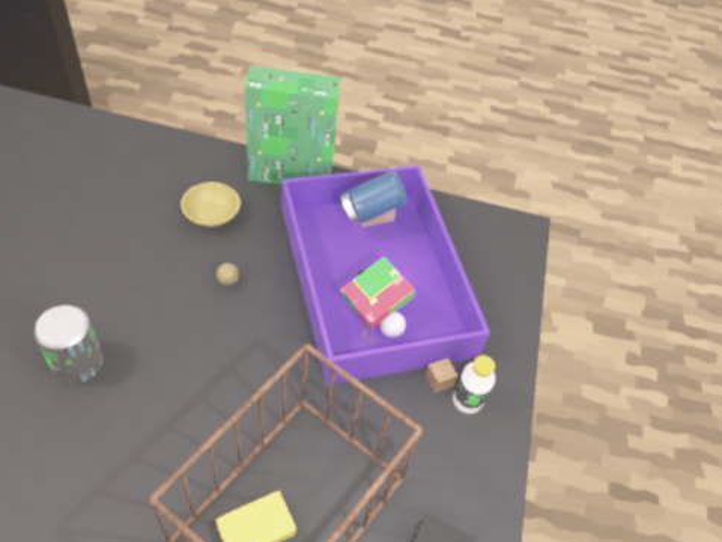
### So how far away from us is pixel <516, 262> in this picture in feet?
4.2

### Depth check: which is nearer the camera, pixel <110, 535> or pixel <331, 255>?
pixel <110, 535>

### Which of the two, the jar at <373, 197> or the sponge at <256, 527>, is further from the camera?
jar

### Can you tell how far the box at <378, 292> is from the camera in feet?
3.7

